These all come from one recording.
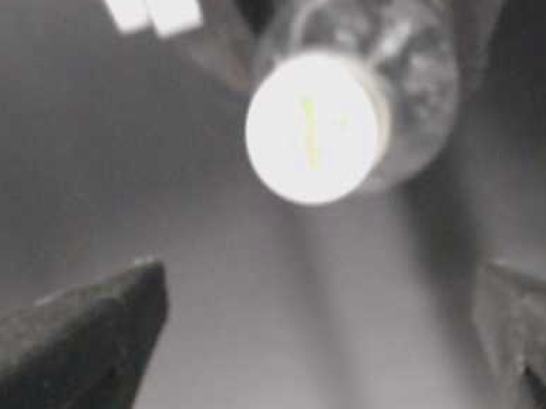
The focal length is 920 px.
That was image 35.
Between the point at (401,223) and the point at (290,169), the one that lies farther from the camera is the point at (401,223).
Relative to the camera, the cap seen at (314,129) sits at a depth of 0.21 metres.
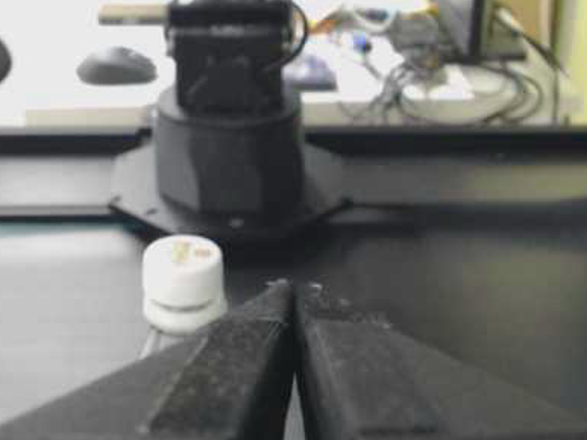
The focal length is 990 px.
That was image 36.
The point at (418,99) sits 1.17 metres from the camera.
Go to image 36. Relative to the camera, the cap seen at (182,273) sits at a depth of 0.38 metres.
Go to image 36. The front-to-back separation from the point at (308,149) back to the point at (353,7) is 0.54 metres.
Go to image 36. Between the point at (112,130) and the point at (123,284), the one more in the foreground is the point at (123,284).
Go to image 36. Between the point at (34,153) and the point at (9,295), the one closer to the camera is the point at (9,295).
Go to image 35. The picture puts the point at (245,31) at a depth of 0.31 metres.
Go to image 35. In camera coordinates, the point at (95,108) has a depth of 0.44 metres.
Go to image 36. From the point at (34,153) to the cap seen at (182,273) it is 0.65 metres.
